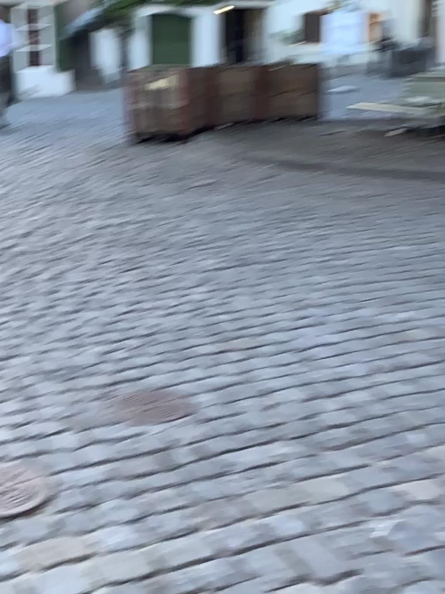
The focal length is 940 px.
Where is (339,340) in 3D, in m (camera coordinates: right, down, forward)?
(0.50, 0.19, 4.10)

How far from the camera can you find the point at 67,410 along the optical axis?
11.0ft

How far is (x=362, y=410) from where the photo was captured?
335 cm

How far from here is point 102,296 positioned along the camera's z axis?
479 cm

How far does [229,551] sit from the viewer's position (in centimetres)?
245

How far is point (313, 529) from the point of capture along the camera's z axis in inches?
101

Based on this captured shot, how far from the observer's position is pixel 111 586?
229 centimetres

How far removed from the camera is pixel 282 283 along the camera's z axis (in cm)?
498

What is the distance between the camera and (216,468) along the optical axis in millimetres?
2914

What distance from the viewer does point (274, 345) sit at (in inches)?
159
